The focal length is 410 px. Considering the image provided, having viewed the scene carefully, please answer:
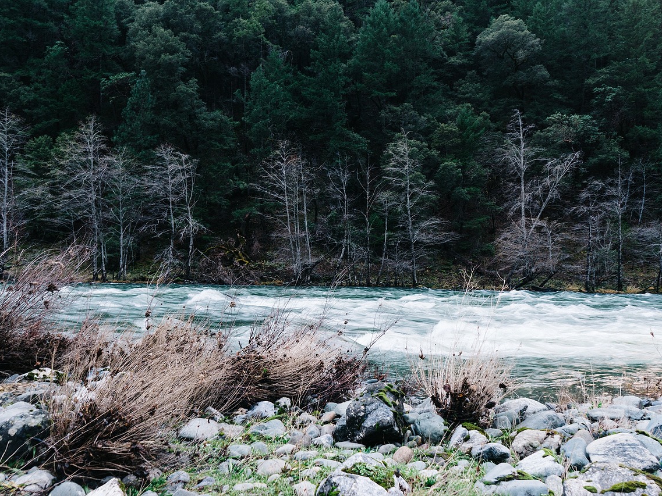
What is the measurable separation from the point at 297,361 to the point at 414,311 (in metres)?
8.88

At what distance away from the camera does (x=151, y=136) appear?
111 feet

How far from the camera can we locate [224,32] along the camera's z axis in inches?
1749

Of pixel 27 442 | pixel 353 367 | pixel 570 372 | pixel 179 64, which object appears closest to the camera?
pixel 27 442

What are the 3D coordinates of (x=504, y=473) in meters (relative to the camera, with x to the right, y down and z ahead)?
(1.21, 1.57, 2.79)

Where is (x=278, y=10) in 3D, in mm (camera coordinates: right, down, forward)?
(-5915, -26893, 46033)

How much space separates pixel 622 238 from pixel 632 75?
17193mm

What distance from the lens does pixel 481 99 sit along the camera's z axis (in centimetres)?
3820

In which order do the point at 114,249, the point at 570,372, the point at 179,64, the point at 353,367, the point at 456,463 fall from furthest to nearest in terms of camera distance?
the point at 179,64
the point at 114,249
the point at 570,372
the point at 353,367
the point at 456,463

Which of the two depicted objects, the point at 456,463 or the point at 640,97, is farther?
the point at 640,97

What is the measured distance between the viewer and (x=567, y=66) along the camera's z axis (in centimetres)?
4029

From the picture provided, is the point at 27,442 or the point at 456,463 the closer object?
the point at 27,442

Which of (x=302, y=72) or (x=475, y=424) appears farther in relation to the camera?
(x=302, y=72)

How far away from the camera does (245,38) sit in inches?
1732

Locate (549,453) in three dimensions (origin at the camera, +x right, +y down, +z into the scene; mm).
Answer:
(1700, 1600, 3123)

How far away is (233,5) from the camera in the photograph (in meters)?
45.6

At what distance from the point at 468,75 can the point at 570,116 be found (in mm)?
11372

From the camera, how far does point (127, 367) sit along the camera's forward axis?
3.77 m

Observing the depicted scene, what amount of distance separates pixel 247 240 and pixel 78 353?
3114cm

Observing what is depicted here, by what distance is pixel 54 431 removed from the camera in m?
2.72

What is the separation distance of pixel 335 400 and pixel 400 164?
88.8ft

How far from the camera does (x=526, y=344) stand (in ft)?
29.9

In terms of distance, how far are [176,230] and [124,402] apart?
30.5m
